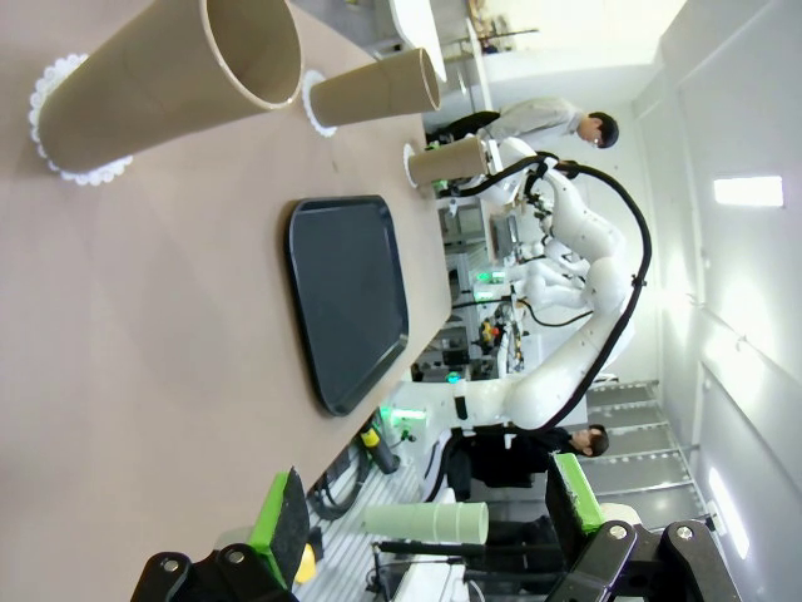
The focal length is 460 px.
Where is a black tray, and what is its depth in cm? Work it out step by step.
Pixel: (346, 279)
Opposite edges: (332, 199), (366, 393)
Size in pixels = √((366 - 332)² + (393 - 199)²) = 197 px
Actual size ≈ 26.3 cm
Distance from the camera = focal length · actual size / size in pixels = 460 · 26.3 / 197 = 61.4 cm
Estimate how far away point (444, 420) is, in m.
1.060
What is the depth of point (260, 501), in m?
0.391
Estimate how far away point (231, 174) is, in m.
0.399
